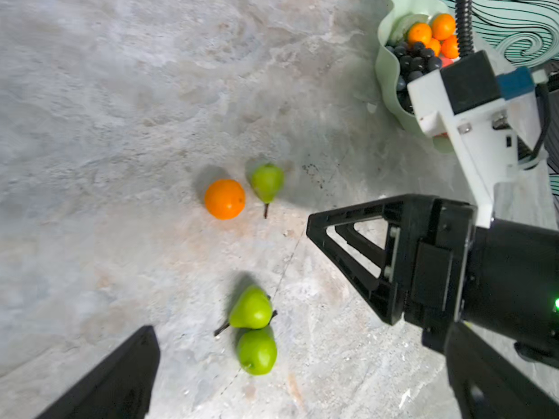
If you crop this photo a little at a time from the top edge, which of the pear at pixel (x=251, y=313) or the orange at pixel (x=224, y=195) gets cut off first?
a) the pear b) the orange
b
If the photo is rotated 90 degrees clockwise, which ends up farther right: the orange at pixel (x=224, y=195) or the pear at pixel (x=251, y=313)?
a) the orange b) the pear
a
